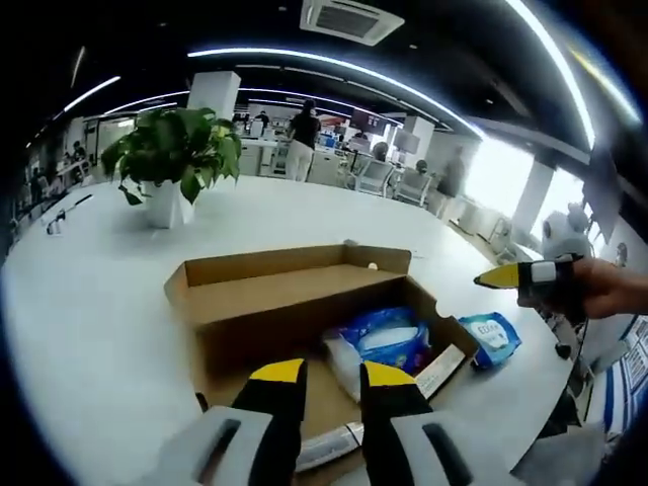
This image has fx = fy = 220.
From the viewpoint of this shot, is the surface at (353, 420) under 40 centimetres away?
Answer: yep
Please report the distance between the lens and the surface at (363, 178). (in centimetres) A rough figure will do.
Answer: 259 centimetres
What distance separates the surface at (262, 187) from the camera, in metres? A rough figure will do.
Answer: 0.77 metres
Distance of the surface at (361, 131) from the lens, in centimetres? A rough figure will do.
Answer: 277 centimetres
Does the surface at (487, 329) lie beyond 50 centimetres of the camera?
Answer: nope
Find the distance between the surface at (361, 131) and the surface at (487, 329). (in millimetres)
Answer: 3255 millimetres
